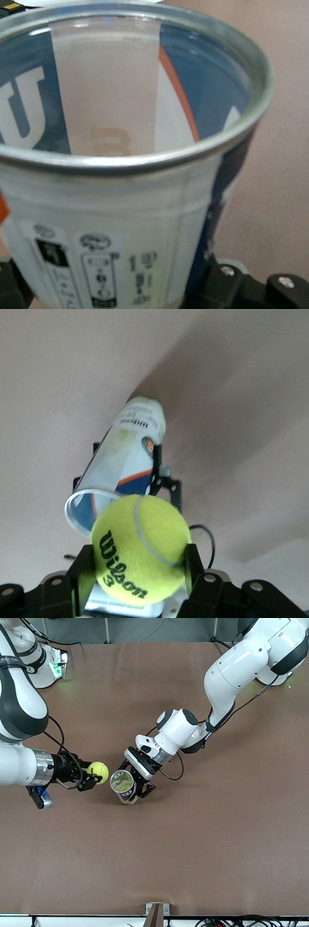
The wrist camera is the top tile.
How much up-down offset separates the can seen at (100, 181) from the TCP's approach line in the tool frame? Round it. 6 cm up
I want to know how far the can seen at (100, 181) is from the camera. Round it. 6 cm
